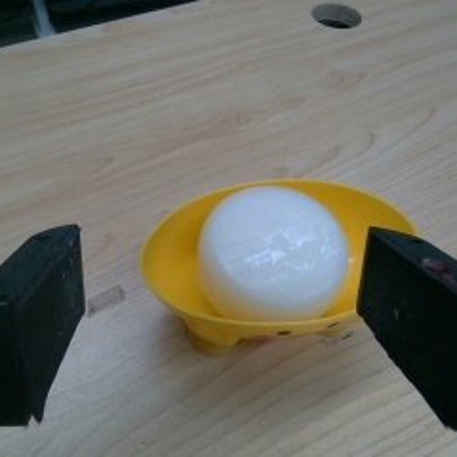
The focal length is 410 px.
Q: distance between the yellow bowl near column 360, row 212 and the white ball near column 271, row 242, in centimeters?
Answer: approx 6.1 centimeters
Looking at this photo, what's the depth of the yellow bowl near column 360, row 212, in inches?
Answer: 8.1 inches from the camera.
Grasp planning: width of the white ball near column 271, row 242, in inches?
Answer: I'd put it at 2.5 inches.
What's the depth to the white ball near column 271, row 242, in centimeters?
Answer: The white ball near column 271, row 242 sits about 17.5 centimeters away.
